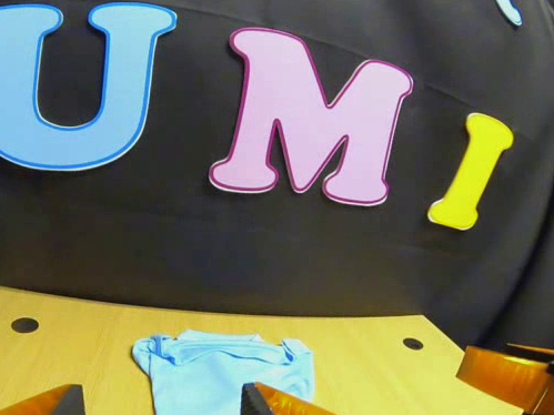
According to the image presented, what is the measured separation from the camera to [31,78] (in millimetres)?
410

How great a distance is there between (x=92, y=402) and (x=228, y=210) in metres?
0.413

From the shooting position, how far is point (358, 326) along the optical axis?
788mm

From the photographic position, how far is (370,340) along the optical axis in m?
0.738

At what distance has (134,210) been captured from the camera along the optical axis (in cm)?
55.6

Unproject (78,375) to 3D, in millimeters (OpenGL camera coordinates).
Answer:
(-280, -291, -415)

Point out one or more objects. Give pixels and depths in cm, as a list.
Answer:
- folded light-blue shirt [222, 387]: 47.9 cm

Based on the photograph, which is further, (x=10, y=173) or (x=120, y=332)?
(x=120, y=332)

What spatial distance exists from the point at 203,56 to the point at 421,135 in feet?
1.484

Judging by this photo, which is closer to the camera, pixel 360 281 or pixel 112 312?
pixel 112 312

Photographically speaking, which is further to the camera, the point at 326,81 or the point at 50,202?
the point at 326,81

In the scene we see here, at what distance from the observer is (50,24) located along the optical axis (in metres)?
0.396

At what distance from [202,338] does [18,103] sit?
0.568 metres

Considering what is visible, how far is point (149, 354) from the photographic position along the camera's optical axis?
20.61 inches

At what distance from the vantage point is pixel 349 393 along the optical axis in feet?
1.762

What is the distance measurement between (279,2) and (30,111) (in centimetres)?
46.1

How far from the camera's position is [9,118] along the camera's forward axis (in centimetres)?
41.4

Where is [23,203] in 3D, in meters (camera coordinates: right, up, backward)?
(-0.417, 0.014, -0.484)
